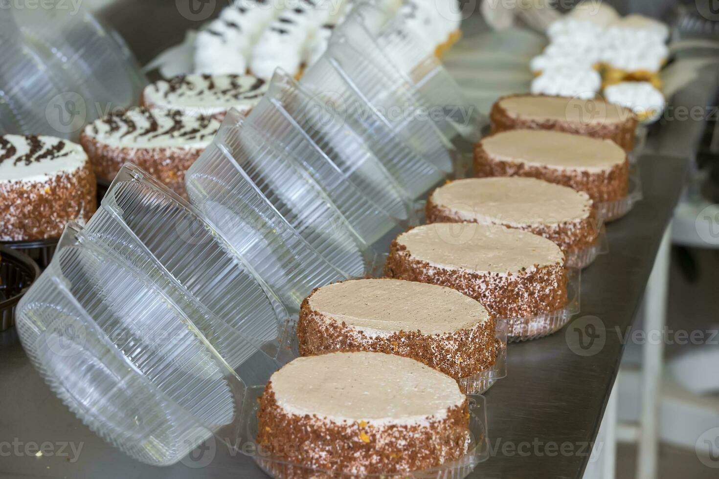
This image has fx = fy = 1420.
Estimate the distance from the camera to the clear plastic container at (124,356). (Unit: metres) Approx. 1.21 metres
